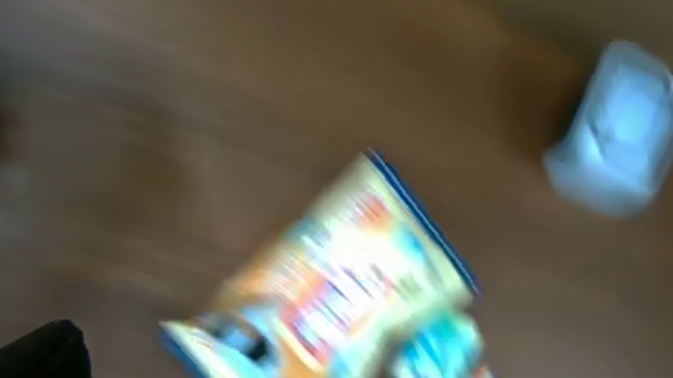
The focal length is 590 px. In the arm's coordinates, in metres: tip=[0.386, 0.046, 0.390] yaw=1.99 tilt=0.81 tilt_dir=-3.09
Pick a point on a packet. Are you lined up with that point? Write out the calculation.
Packet: at (331, 296)
Spot straight below the gripper: (202, 323)
Gap right in the picture ≈ 0.094 m
Gap up in the picture ≈ 0.020 m
Picture right, in the arm's axes = (cos(yaw), sin(yaw)) = (cos(1.99), sin(1.99)) = (-0.407, 0.913)
Picture up, in the arm's axes = (-sin(yaw), cos(yaw)) = (-0.913, -0.407)
Move = gap right × picture right + gap up × picture up = 0.094 × (-0.407, 0.913) + 0.020 × (-0.913, -0.407) = (-0.057, 0.078) m
New position = tip + move = (0.386, 0.046) + (-0.057, 0.078) = (0.329, 0.124) m
Distance to move = √((-0.057)² + 0.078²) = 0.097 m
Lined up (within 0.02 m)? 0.097 ≥ 0.02, so no
